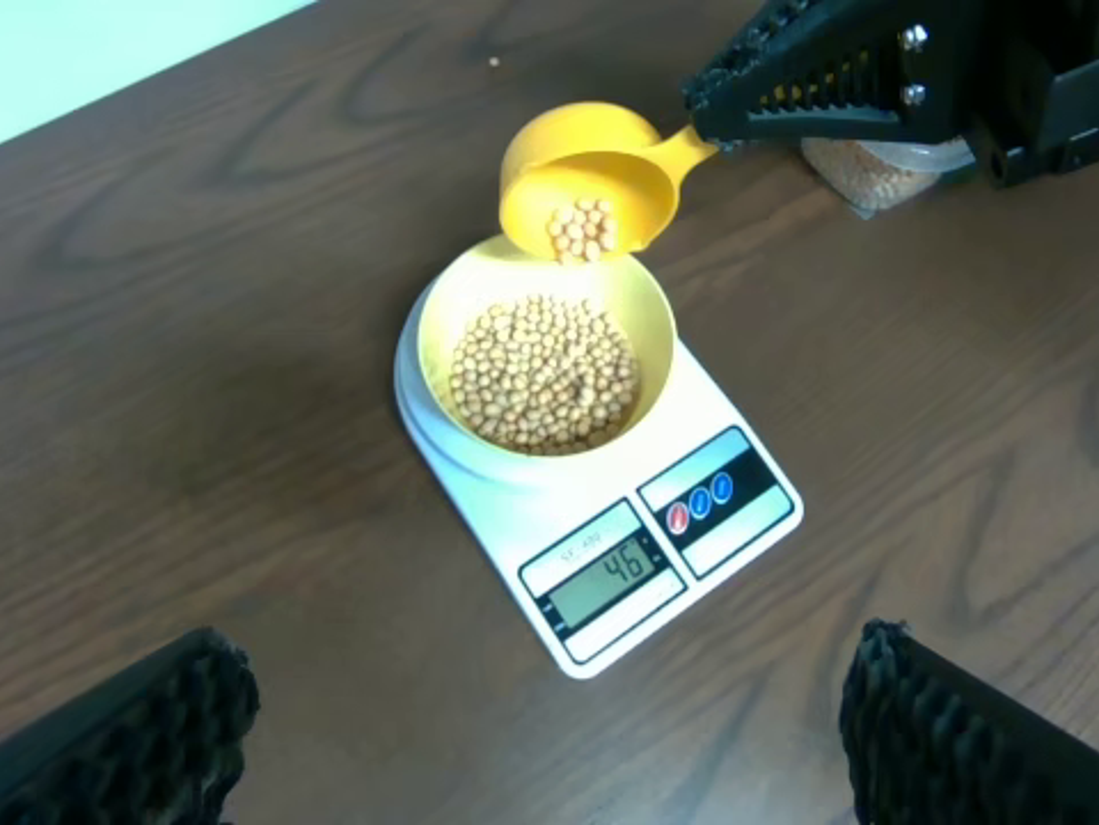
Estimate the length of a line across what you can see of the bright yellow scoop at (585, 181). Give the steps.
True size ~ 6.1 cm
Endpoints: (502, 181), (681, 181)
Size in pixels = 681 - 502 = 179 px
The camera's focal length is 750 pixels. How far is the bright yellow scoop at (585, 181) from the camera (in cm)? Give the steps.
Depth = focal length * true size / size in pixels = 750 * 6.1 / 179 = 25.6 cm
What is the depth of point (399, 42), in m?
0.525
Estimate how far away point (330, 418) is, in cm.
41.3
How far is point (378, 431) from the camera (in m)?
0.412
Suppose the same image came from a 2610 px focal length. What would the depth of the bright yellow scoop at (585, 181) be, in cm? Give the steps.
Depth = focal length * true size / size in pixels = 2610 * 6.1 / 179 = 88.9 cm
